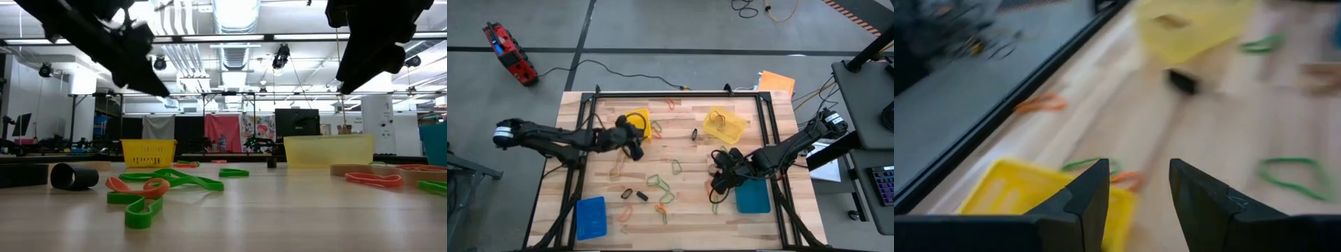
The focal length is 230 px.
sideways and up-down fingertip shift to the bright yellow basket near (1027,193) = 115mm to the left / 101mm down
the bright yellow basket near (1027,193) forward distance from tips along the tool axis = 118mm
